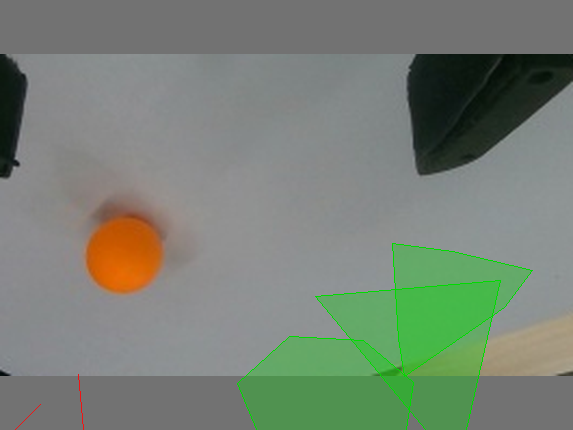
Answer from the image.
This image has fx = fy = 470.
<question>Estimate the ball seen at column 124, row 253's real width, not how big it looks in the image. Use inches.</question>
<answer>~1.5 inches</answer>
